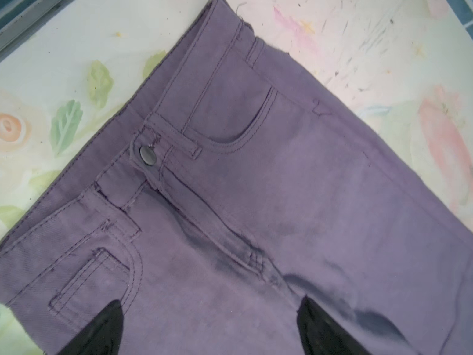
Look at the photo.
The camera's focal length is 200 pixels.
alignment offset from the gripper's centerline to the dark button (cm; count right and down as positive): (-5.9, -2.6)
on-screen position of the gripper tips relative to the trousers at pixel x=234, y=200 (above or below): below
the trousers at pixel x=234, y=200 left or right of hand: right
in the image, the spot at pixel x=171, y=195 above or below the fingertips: above
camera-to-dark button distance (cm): 20.0
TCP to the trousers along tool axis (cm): 12.8
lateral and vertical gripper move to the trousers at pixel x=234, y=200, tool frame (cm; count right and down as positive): (2.8, 2.2)
